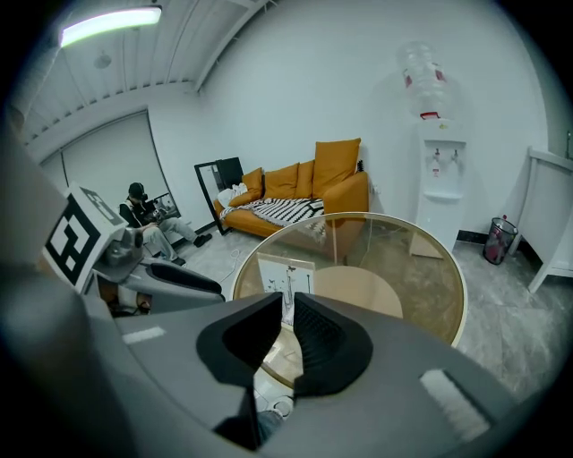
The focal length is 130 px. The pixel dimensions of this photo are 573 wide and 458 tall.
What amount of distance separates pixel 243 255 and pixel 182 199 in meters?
1.667

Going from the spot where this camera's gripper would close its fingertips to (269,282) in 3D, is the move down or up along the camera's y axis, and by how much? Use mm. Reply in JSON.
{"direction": "down", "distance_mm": 28}

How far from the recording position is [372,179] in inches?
35.53

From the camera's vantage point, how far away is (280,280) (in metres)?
0.177

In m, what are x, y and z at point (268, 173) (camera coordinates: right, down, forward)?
(-0.225, -0.595, 1.433)

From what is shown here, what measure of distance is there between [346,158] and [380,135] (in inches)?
11.82

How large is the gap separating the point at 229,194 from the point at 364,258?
163.3cm

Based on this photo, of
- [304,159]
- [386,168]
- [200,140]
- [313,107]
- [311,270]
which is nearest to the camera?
[311,270]

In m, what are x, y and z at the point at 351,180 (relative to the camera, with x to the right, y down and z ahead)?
(0.365, -0.274, 0.718)

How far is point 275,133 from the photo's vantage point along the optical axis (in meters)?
1.245

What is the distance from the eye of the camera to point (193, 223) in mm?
2086

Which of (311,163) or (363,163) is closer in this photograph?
(363,163)

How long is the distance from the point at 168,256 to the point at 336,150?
1.980 m

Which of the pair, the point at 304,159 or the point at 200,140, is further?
the point at 200,140

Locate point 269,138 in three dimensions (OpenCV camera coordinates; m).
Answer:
(-0.213, -0.984, 1.321)

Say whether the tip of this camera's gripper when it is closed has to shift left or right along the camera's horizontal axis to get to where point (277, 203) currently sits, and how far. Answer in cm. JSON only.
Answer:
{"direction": "left", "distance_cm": 9.1}

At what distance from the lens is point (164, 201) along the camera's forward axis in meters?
1.836

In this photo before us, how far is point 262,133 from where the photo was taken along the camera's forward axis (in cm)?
134.2

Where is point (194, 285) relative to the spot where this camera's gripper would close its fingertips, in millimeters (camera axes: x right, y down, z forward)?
(-123, 28, 50)

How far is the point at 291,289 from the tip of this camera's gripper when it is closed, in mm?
71

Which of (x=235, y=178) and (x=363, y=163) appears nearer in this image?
(x=363, y=163)

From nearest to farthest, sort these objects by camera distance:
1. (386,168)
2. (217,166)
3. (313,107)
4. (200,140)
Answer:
(386,168) < (313,107) < (217,166) < (200,140)

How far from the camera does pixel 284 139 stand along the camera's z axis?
1220 mm

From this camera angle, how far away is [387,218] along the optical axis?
0.434 m

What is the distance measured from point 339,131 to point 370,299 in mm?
1112

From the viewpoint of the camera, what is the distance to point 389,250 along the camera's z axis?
0.433m

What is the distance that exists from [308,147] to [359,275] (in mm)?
1107
